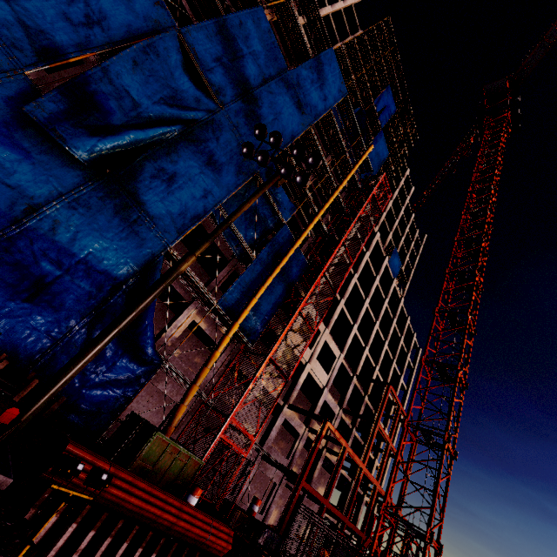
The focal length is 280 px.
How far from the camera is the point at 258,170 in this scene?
717 inches

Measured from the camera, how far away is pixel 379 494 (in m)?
28.5

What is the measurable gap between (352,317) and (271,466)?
21.6 meters

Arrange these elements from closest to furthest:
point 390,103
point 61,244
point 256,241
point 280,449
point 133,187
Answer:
point 61,244
point 133,187
point 256,241
point 280,449
point 390,103

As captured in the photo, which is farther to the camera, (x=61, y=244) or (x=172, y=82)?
(x=172, y=82)

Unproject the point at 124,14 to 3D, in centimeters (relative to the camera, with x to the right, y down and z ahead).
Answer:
(-691, -1182, 1246)

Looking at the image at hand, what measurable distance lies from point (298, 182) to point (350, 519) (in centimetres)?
4629

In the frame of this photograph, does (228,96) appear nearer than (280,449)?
Yes

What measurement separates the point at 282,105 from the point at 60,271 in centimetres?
1754

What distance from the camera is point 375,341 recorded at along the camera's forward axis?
125ft

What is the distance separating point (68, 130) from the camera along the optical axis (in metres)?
10.6

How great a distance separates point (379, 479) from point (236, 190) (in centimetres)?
2846

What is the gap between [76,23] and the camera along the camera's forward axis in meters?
11.2

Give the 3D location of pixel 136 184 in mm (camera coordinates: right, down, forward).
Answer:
(-6518, -4326, 12758)

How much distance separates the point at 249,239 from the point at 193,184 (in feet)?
16.4

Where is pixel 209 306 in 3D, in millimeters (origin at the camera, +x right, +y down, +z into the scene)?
(-4192, 1714, 16875)

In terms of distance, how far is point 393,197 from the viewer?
49500 millimetres

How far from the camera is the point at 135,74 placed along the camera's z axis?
12523 mm

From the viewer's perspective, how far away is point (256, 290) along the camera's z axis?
57.7 feet

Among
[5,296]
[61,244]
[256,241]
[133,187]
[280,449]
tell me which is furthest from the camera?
[280,449]

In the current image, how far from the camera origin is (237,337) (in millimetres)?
18172

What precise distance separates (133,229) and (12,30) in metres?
7.62

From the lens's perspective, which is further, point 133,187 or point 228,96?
point 228,96
